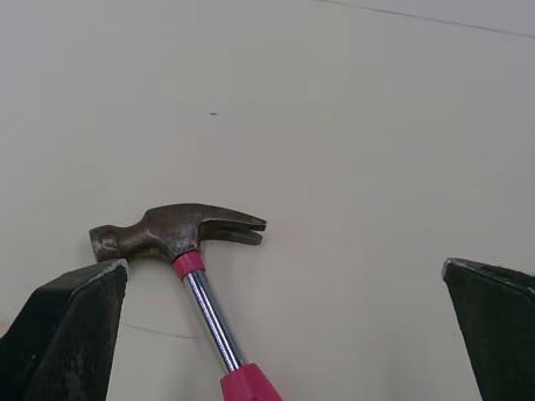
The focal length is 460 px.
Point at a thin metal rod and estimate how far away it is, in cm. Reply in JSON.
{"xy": [196, 281], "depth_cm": 18.3}
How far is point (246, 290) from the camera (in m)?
0.193
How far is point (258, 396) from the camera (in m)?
0.155
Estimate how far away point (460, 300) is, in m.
0.096
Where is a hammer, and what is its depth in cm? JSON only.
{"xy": [170, 232], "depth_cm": 19.1}
